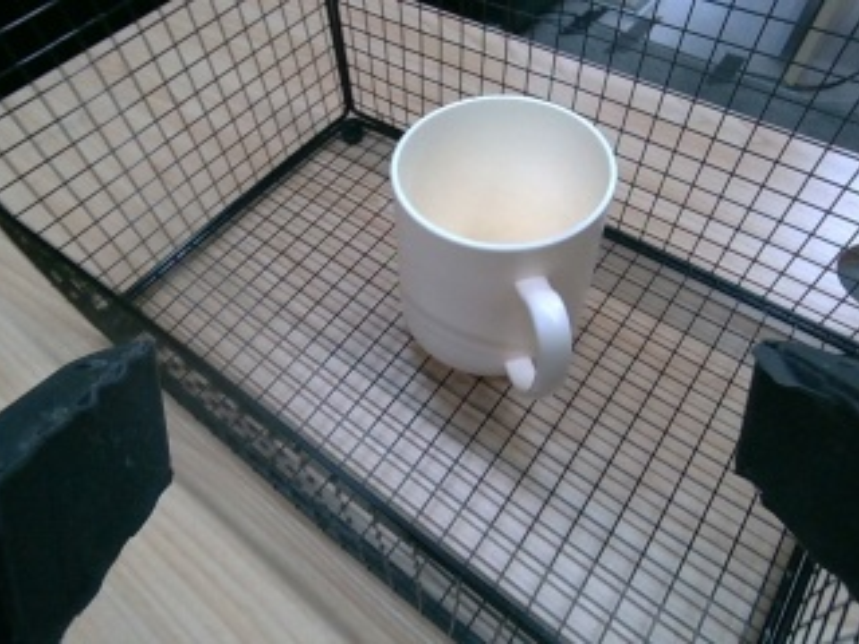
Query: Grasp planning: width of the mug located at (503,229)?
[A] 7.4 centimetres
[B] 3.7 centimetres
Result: [A] 7.4 centimetres
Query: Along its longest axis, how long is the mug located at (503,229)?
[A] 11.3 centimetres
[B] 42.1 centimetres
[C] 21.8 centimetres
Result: [A] 11.3 centimetres
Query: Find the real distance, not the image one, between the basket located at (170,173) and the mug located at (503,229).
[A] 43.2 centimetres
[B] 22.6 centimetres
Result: [B] 22.6 centimetres
